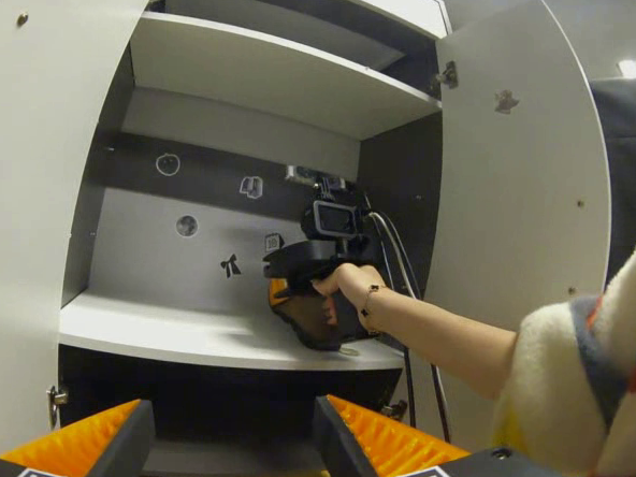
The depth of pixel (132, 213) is 55.4 cm.
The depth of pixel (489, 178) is 41.3 cm.
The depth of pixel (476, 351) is 26.9 cm.
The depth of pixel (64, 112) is 19.6 cm.
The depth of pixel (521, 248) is 35.4 cm.
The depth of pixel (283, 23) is 53.1 cm.
